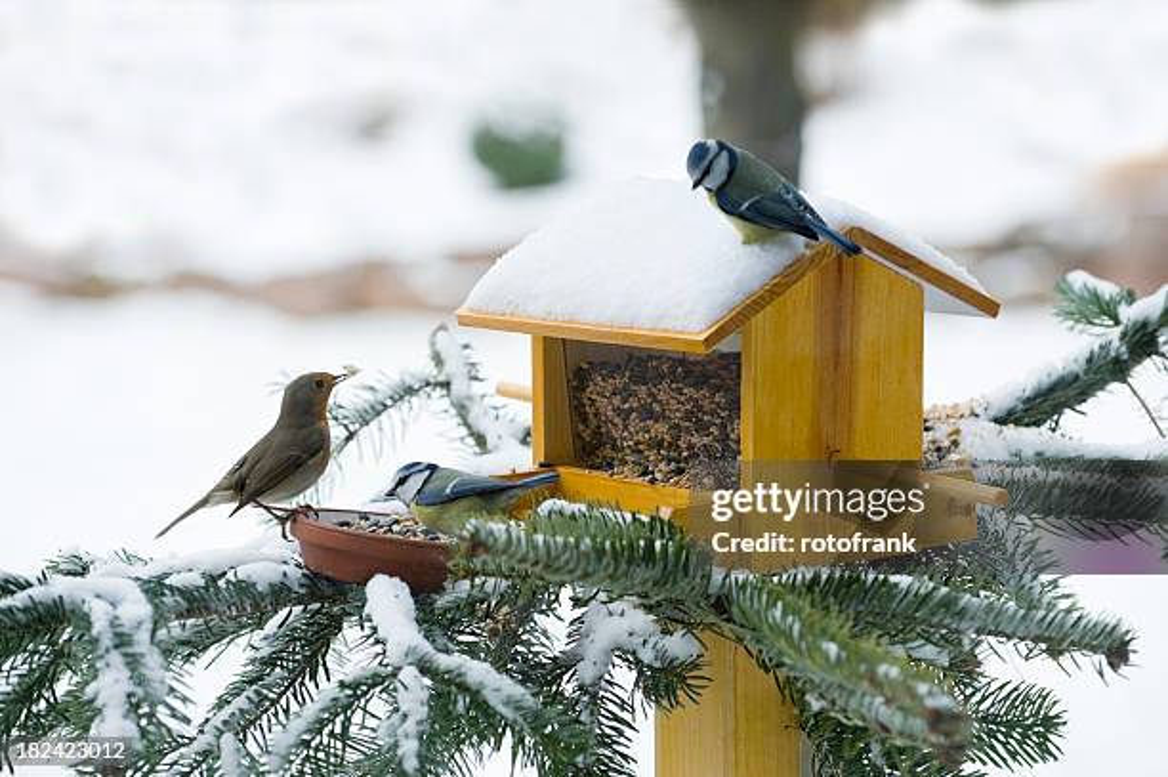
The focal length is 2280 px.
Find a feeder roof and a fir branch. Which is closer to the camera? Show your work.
Feeder roof: pixel (680, 272), depth: about 135.6 cm
Fir branch: pixel (959, 613), depth: about 120.9 cm
Depths: 120.9 < 135.6
Answer: fir branch
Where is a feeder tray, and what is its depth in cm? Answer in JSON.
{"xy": [367, 550], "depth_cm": 127.9}
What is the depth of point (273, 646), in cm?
128.4
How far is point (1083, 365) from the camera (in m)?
1.620
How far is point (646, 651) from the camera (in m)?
1.280
